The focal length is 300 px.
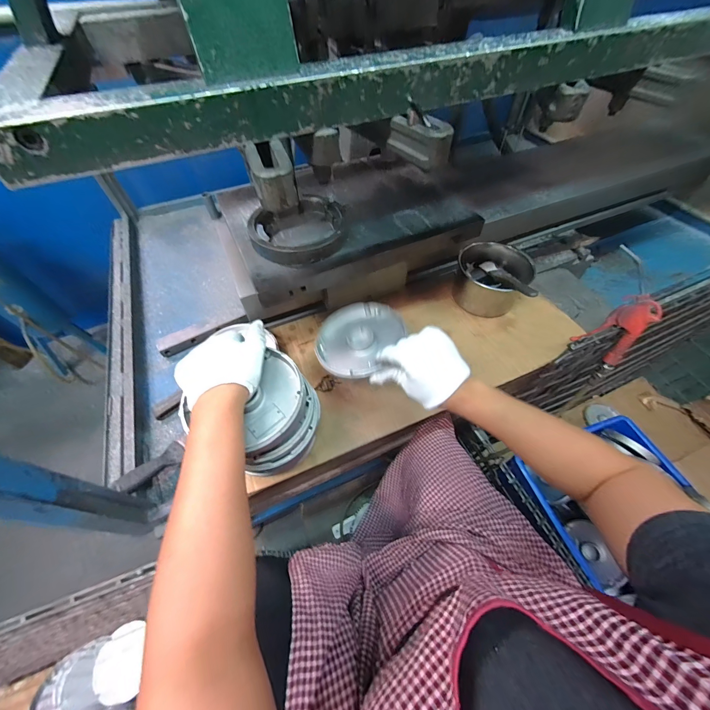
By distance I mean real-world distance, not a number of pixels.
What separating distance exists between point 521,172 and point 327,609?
1019mm

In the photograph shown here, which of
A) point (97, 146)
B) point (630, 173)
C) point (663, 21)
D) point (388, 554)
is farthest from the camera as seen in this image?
point (630, 173)

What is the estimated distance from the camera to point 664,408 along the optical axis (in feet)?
4.16

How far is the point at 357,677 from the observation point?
0.34 meters

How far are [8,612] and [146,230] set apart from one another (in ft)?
4.47

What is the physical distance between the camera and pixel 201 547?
240mm

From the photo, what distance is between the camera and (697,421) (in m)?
1.20

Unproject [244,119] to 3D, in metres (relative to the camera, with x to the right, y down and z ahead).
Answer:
(-0.085, -0.180, 0.231)

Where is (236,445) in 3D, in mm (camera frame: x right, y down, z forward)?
(-117, 90, 300)

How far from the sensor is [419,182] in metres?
0.62

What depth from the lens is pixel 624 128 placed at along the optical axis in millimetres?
1019

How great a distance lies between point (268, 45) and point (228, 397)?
29.0 centimetres

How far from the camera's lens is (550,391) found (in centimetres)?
77.2

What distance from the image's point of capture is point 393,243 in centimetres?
50.0

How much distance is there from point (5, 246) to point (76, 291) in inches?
10.55

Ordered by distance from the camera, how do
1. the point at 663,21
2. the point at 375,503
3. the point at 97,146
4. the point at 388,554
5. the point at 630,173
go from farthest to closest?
the point at 630,173
the point at 375,503
the point at 388,554
the point at 663,21
the point at 97,146

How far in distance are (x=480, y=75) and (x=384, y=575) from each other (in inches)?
26.02

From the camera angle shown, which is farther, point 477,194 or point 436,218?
point 477,194

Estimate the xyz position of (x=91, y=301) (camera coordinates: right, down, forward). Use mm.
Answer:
(-1276, -261, 1462)

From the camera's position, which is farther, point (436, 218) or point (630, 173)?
point (630, 173)

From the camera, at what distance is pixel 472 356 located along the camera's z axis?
576mm

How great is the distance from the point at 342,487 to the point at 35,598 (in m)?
1.09

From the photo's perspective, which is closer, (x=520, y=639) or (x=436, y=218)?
(x=520, y=639)
